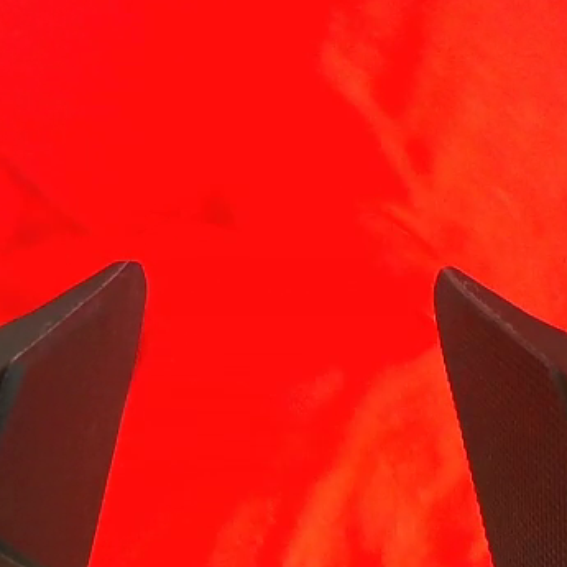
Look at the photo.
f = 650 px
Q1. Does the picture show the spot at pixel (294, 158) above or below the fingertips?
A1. Above.

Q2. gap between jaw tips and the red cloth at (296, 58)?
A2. 7.2 cm.

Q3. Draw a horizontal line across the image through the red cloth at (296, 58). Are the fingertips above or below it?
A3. Below.

